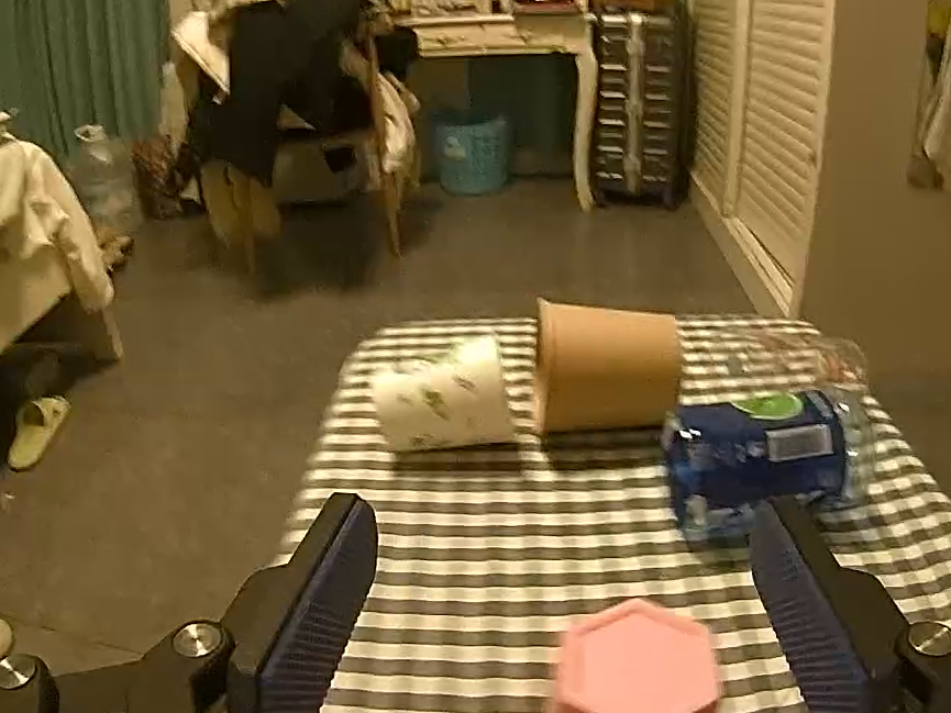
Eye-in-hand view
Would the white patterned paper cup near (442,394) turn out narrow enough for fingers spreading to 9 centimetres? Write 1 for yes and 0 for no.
1
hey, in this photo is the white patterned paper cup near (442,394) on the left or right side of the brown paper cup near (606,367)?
Left.
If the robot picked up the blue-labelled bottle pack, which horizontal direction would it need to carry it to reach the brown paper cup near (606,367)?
Left.
